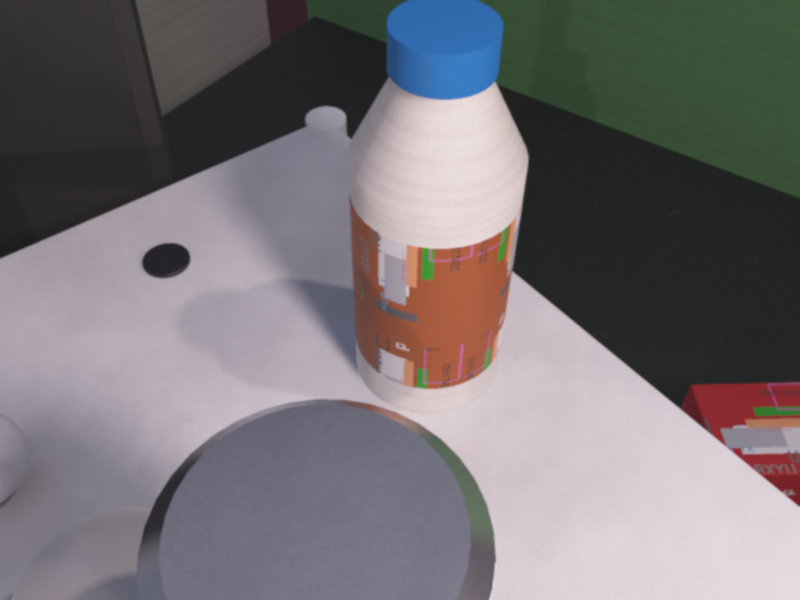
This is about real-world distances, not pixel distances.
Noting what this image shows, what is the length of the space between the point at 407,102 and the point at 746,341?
24.34 inches

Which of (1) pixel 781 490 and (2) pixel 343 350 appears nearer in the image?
(2) pixel 343 350

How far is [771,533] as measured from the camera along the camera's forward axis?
0.27 meters

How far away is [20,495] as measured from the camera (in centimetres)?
27.8

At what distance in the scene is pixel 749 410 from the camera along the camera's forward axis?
511mm

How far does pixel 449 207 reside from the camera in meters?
0.23

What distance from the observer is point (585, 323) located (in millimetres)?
768

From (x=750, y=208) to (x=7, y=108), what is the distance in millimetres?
727

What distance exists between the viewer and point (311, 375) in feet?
1.03

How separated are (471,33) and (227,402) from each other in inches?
6.19

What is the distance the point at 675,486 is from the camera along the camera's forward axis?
283mm

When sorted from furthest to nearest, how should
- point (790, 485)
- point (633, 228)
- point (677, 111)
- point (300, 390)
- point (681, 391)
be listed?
point (677, 111) → point (633, 228) → point (681, 391) → point (790, 485) → point (300, 390)

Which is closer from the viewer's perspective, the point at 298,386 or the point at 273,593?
the point at 273,593

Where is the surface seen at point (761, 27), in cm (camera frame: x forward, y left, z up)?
(80.6, -34.1, 25.7)

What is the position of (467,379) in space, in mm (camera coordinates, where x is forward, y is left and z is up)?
(292, -23, -27)

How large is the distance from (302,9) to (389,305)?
2752mm

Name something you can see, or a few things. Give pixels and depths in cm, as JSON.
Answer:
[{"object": "bottle", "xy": [435, 210], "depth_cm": 23.2}]

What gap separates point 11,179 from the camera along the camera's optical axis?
41.9cm
